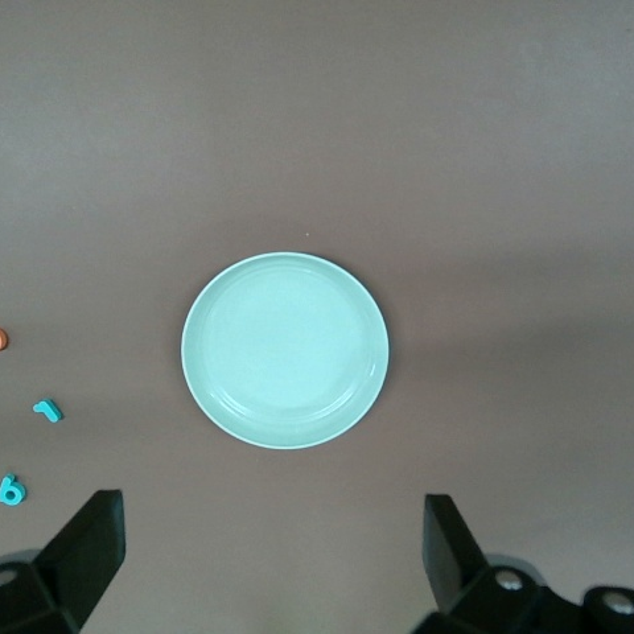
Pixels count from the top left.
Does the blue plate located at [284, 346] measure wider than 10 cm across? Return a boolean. true
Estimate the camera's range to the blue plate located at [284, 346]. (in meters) 0.509 m
